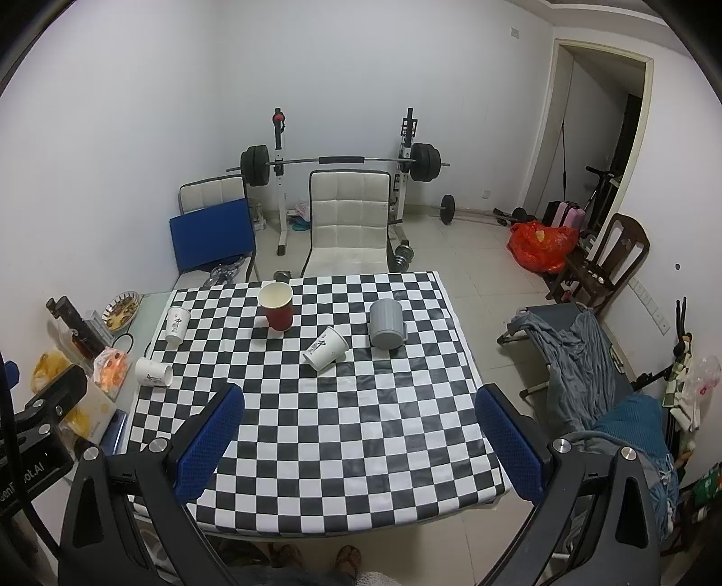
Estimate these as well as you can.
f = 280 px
Would you say the spot at [191, 197] or the grey cup at [386, 325] is farther from the camera?
The spot at [191, 197]

From the camera, how far is the white paper cup at [325, 348]?
About 0.63 m

Between the grey cup at [386, 325] and the white paper cup at [325, 348], how far is it?
About 0.15 m

How far into the scene is the red cup at [276, 307], counting from the camera?
About 0.66 m

If I'm looking through this camera, how far away is the checkered table at [339, 432]?
About 0.55 m

what depth is the spot at [520, 291] at
About 2.02 m

Estimate how far the checkered table at [339, 432] lies from the red cup at [276, 307] in the physical scene.
About 0.33 m

